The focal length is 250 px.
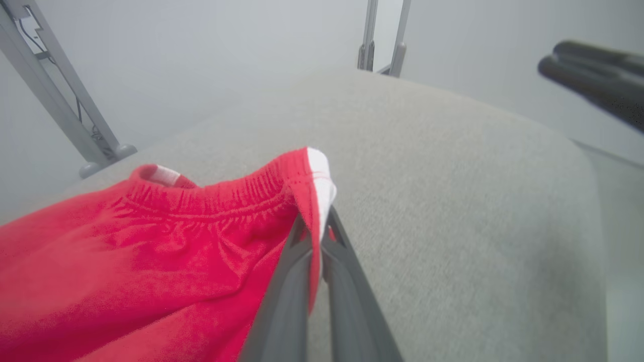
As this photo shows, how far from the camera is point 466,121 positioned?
363 mm

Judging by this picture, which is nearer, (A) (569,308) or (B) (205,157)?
(A) (569,308)

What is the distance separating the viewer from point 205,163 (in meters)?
0.257

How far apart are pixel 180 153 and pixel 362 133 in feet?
0.711

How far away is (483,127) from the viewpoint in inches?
13.90

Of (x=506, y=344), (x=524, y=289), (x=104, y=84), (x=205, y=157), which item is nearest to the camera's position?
(x=506, y=344)

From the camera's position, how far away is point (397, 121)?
1.150ft

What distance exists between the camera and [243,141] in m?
0.291

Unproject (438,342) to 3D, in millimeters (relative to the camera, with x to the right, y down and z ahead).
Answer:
(76, 99, 159)

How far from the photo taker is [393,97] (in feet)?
1.340

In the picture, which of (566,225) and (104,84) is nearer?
(566,225)

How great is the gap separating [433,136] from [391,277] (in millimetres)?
225

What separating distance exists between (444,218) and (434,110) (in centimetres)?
22.5

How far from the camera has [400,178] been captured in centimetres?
26.4

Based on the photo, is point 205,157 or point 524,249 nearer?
point 524,249

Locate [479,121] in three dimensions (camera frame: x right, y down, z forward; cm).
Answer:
(23.3, -10.7, 36.3)

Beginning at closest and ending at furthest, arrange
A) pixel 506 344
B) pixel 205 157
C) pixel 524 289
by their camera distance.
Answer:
pixel 506 344, pixel 524 289, pixel 205 157

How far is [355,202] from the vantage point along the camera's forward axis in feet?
0.760

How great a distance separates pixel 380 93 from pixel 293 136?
0.652ft

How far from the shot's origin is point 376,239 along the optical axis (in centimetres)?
20.5

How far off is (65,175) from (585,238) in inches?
27.23

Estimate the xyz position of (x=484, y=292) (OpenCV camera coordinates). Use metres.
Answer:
(0.123, 0.077, 0.185)

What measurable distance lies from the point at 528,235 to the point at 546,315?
0.078 m
